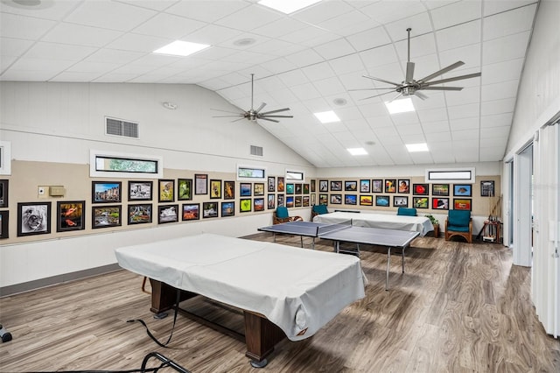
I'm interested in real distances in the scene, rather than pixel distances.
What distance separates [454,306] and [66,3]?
5.77 meters

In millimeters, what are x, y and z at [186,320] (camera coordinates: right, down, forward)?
(-1209, 1732, 3818)

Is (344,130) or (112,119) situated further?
(344,130)

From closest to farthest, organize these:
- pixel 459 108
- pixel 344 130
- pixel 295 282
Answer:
pixel 295 282 → pixel 459 108 → pixel 344 130

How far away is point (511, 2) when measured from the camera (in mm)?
4047

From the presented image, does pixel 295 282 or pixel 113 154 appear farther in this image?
pixel 113 154

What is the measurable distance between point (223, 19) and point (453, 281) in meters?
5.72

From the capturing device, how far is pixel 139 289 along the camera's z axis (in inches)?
195

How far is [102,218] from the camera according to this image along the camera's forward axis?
5.76 meters

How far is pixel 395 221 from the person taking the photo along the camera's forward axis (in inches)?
318

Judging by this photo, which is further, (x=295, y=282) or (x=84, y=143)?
(x=84, y=143)

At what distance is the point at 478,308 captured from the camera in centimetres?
421

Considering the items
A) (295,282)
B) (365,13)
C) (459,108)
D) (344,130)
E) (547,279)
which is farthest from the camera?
(344,130)

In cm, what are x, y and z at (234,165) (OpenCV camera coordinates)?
(-135, -62, 880)

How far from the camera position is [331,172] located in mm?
12656

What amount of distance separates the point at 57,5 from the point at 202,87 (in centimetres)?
543

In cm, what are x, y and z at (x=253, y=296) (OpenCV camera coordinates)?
(-23, 94, 251)

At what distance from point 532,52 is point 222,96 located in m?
6.80

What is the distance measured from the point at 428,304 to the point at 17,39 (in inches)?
239

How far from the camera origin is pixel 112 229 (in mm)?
5910

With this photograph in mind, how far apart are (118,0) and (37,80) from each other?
320 cm

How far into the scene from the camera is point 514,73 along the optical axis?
18.2 ft

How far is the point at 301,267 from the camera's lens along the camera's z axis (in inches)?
125
